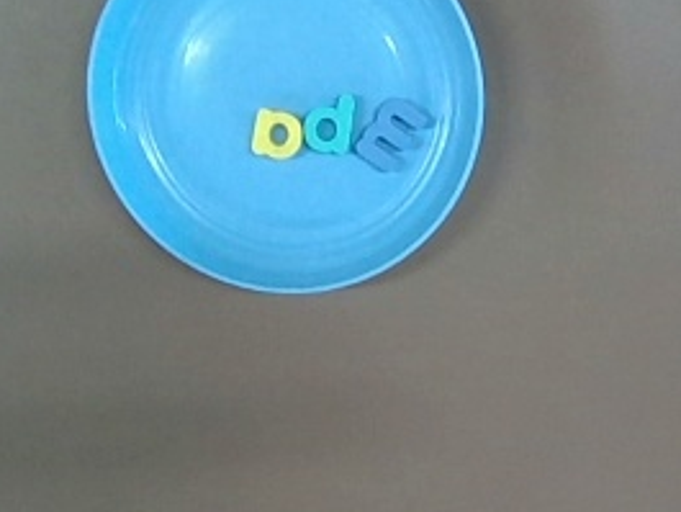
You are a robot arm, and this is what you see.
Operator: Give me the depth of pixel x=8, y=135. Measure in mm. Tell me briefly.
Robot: Pixel x=8, y=135 has a depth from the camera of 549 mm.
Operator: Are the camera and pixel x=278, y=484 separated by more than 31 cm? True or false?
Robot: True
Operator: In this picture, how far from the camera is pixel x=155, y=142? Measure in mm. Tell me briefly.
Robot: From the lens, pixel x=155, y=142 is about 534 mm away.
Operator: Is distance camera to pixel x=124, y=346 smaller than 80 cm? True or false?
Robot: True
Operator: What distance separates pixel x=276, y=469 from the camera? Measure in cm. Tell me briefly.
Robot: The distance from the camera to pixel x=276, y=469 is 57.0 cm.
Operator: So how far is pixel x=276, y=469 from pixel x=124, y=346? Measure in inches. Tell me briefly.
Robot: The segment joining pixel x=276, y=469 and pixel x=124, y=346 has a length of 4.2 in.
